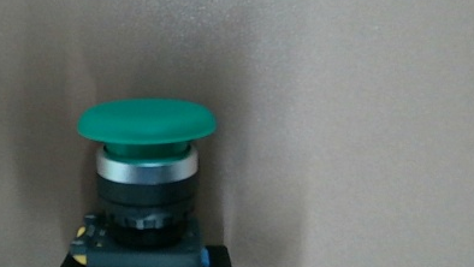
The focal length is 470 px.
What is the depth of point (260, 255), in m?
0.158
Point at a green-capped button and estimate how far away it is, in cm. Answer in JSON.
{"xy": [138, 129], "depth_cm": 12.2}
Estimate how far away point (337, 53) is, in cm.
15.2
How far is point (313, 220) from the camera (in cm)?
15.8
